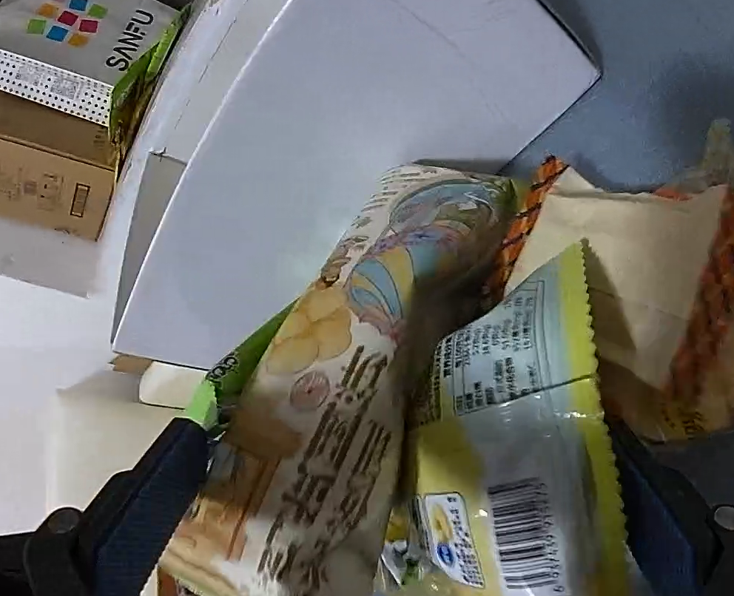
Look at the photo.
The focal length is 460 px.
### Taking depth into account, what's the distance between the beige bag at (304, 447) and point (506, 500) (millimeters)?
47

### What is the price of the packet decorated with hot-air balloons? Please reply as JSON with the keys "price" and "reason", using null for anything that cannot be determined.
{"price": null, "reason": "The price cannot be determined from the photo."}

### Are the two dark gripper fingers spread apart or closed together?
The gripper fingers are spread apart.

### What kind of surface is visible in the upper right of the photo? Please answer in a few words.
A plain blue-grey surface.

